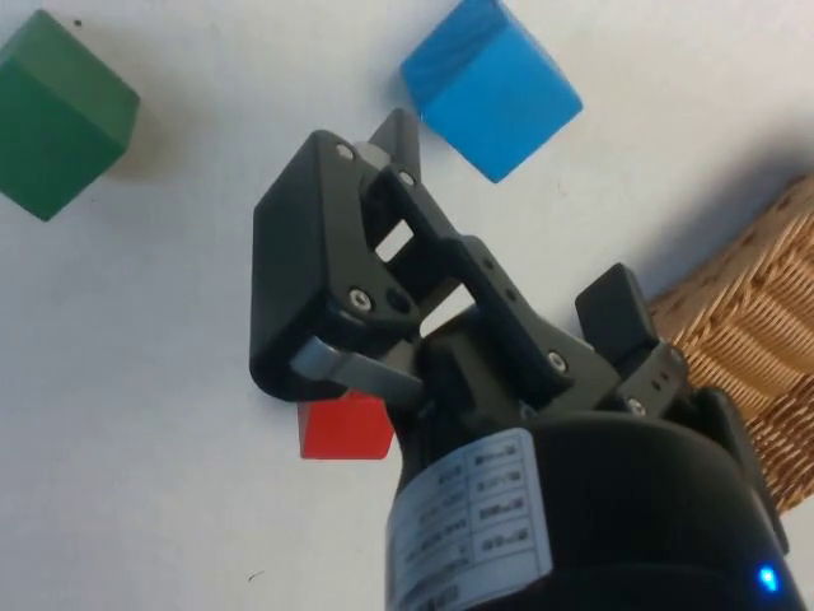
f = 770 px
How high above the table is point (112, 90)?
0.7 inches
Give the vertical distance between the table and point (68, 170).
2.0 inches
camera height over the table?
13.1 inches
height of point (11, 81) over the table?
2.1 inches
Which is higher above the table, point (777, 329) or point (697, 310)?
point (697, 310)
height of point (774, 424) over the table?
0.9 inches
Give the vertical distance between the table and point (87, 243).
0.0 inches
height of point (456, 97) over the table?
2.1 inches
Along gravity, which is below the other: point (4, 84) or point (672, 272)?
point (672, 272)
